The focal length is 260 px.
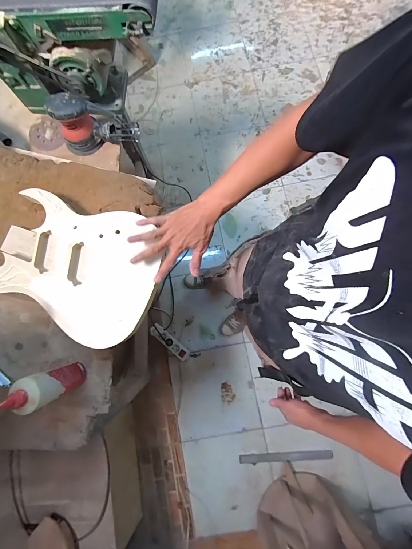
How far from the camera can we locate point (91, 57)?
2.029ft

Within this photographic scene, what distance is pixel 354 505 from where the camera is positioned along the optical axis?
1.243 metres

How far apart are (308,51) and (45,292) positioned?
2.065 m

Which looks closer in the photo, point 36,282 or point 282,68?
point 36,282

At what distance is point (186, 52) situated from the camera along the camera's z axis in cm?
160.1

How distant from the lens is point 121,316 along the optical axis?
1.789 ft

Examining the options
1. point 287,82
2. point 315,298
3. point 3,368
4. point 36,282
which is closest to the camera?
point 315,298

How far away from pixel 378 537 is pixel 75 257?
1.621 meters

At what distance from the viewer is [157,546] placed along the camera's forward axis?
123.2 centimetres

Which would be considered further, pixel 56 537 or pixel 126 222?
pixel 56 537

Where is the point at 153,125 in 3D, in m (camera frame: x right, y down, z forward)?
(-0.322, -0.901, 1.493)

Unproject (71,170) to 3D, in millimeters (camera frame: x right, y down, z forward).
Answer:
(-345, -269, 632)

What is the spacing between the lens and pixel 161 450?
1.310 meters

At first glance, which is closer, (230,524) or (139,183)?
(139,183)

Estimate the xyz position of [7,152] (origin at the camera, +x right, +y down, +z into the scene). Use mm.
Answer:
(-520, -322, 634)

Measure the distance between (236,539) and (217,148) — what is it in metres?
1.987

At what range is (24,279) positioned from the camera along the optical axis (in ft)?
1.778

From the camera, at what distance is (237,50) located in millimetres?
1568

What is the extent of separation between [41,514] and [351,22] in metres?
3.046

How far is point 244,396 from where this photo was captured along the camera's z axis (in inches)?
52.56

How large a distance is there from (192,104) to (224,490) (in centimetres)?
204.5

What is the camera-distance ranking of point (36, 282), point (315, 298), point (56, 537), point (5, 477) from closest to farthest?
1. point (315, 298)
2. point (36, 282)
3. point (56, 537)
4. point (5, 477)

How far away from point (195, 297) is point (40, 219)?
897 mm
